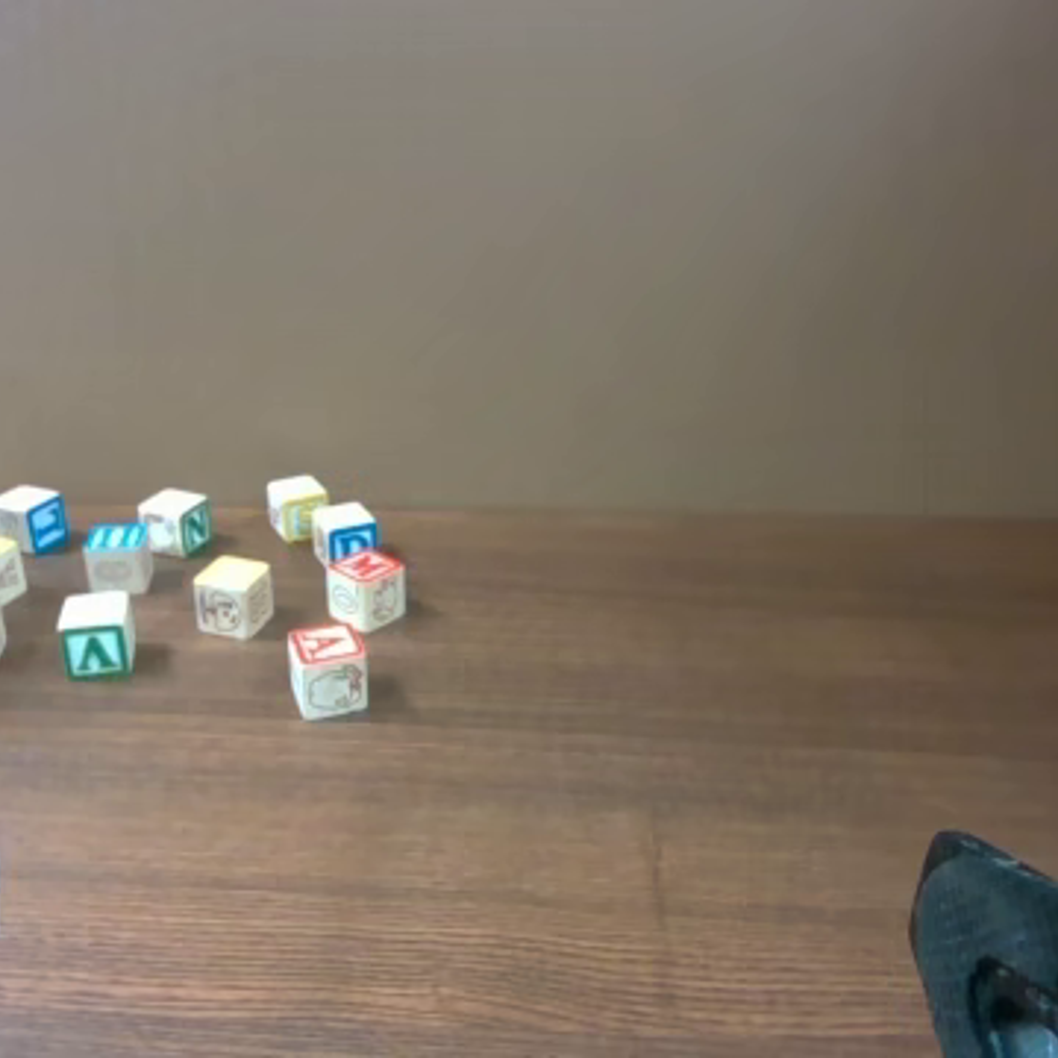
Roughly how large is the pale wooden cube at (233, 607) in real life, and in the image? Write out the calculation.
Real span ≈ 3.9 cm
Edge pixels: (233, 559), (233, 636)
Span in the image = 636 − 559 = 77 px
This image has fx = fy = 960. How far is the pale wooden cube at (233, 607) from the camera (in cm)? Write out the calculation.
Depth = focal length × real span / span in the image = 960 × 3.9 / 77 = 48.6 cm
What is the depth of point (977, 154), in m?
0.540
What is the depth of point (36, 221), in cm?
56.8
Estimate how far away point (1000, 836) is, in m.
0.366
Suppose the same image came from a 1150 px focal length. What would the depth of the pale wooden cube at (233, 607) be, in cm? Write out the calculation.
Depth = focal length × real span / span in the image = 1150 × 3.9 / 77 = 58.2 cm
